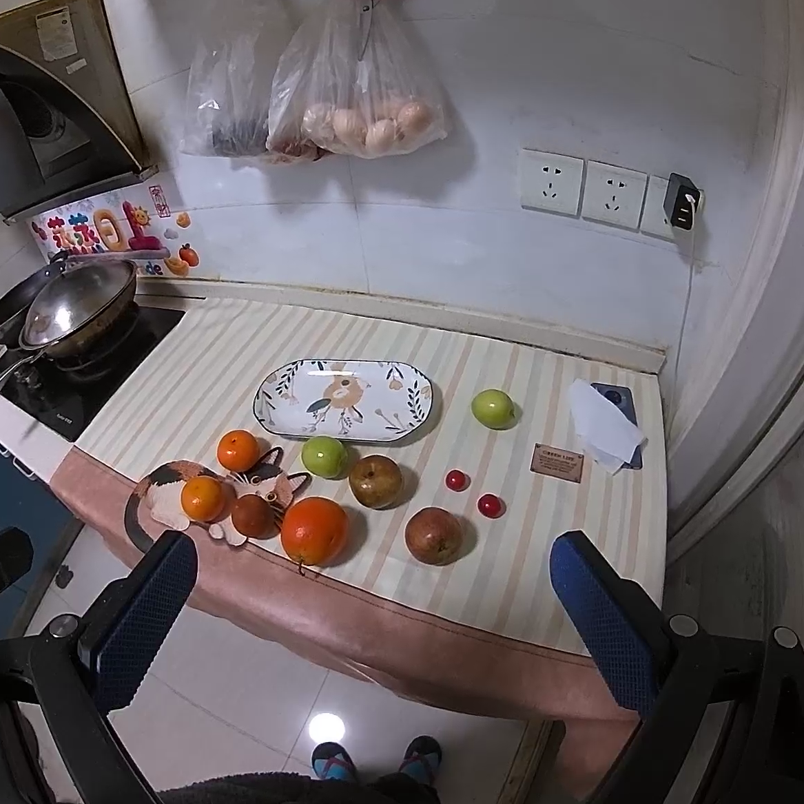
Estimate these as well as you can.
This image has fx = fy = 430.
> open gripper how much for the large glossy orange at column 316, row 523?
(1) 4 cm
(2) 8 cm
2
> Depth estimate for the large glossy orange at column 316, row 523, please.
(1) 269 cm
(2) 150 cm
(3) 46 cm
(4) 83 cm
3
